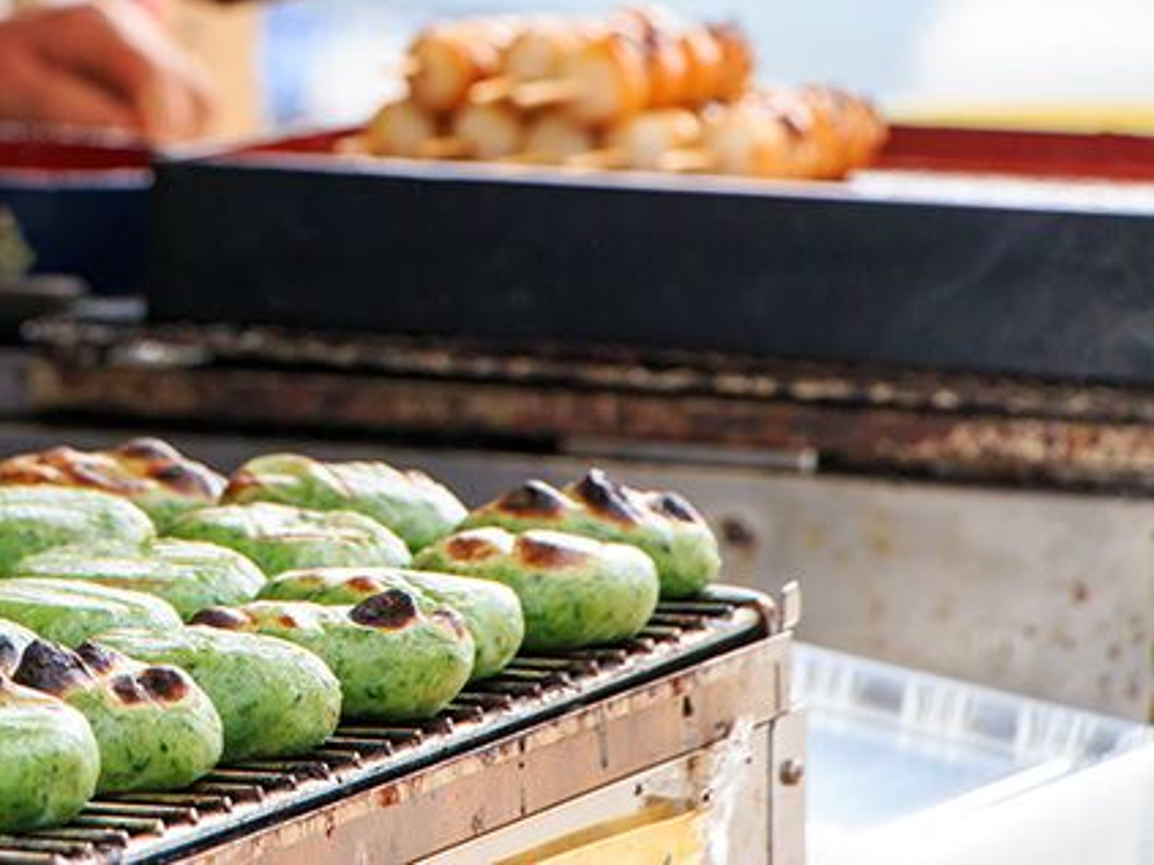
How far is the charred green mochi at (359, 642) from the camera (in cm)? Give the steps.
Endpoints: (192, 623), (474, 669)
Physical size ~ 6.8 cm
Apparent size = sqrt((474 - 192)**2 + (669 - 623)**2) = 286 px
Focal length ~ 9350 px
Depth = focal length * physical size / apparent size = 9350 * 6.8 / 286 = 222.3 cm
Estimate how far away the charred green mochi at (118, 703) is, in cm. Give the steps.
Endpoints: (16, 680), (194, 681)
Physical size ~ 4.1 cm
Apparent size = sqrt((194 - 16)**2 + (681 - 680)**2) = 178 px
Depth = focal length * physical size / apparent size = 9350 * 4.1 / 178 = 215.4 cm
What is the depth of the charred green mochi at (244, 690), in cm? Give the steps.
Endpoints: (93, 640), (338, 679)
Physical size ~ 5.8 cm
Apparent size = sqrt((338 - 93)**2 + (679 - 640)**2) = 248 px
Depth = focal length * physical size / apparent size = 9350 * 5.8 / 248 = 218.7 cm
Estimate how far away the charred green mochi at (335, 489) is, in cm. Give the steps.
Endpoints: (243, 463), (463, 523)
Physical size ~ 5.9 cm
Apparent size = sqrt((463 - 243)**2 + (523 - 463)**2) = 228 px
Depth = focal length * physical size / apparent size = 9350 * 5.9 / 228 = 242.0 cm
